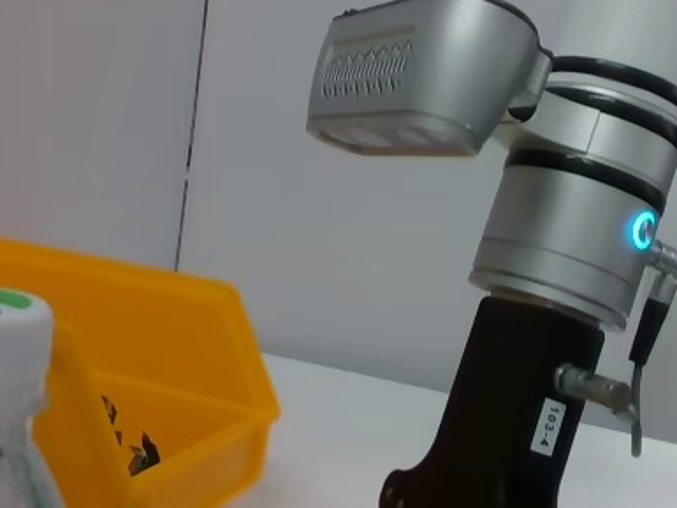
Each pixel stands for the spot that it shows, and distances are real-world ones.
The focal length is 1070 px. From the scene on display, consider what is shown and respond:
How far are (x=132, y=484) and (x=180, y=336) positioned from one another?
14.1cm

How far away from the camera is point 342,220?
0.92m

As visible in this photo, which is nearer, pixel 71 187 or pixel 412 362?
pixel 71 187

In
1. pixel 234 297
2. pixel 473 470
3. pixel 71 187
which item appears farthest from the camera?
pixel 71 187

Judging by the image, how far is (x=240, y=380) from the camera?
0.56 meters

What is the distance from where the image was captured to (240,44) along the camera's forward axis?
36.33 inches

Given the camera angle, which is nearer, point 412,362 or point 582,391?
point 582,391

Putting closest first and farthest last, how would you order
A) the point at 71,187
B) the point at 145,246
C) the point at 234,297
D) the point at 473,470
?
the point at 473,470
the point at 234,297
the point at 71,187
the point at 145,246

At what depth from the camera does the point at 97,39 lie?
2.559ft

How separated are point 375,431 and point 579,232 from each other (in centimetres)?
38.5

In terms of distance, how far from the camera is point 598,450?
0.77 m

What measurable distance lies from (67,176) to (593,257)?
0.48 metres

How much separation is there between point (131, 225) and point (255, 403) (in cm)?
36.1

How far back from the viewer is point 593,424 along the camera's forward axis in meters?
0.90

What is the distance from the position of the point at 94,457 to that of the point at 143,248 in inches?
19.08

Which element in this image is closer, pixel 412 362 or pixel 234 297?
pixel 234 297

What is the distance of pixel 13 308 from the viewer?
0.20 m

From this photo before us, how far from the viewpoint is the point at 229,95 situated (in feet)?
3.06

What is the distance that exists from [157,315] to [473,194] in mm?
391

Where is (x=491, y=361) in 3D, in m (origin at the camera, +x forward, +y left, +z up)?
(0.398, -0.057, -0.040)

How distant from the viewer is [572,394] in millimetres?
391

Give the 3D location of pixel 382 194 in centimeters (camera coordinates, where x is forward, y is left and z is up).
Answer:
(91.2, -3.8, 5.1)

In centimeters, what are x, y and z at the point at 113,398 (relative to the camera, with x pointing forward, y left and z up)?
(58.4, 12.0, -7.7)
